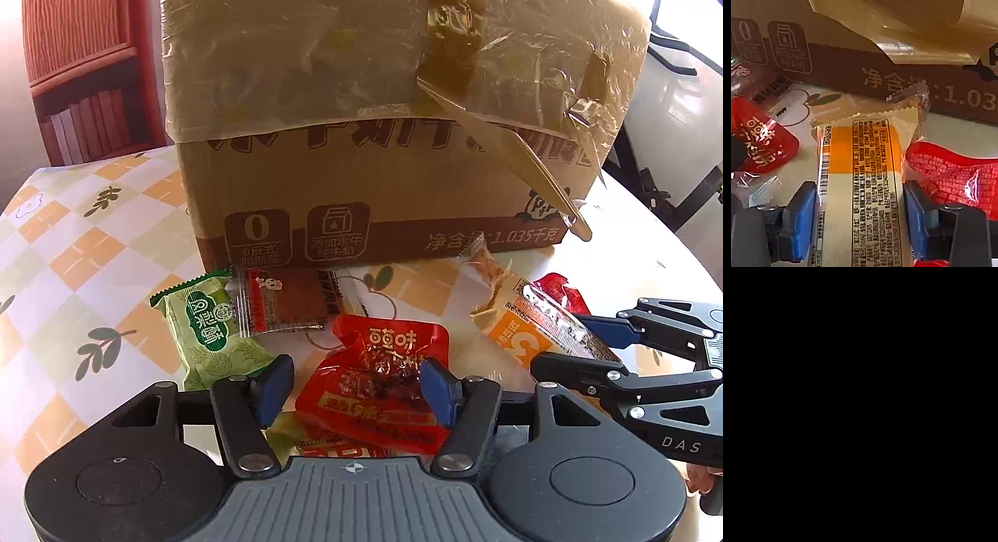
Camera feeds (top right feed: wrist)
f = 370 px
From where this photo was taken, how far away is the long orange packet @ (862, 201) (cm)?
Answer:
~13.1 cm.
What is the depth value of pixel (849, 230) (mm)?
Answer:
~123 mm.
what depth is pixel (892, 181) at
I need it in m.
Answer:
~0.136 m.
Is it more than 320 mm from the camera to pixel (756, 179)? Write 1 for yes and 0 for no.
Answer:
0
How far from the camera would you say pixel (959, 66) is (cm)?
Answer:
~20.2 cm.
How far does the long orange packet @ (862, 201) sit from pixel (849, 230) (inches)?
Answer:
~0.5 in.
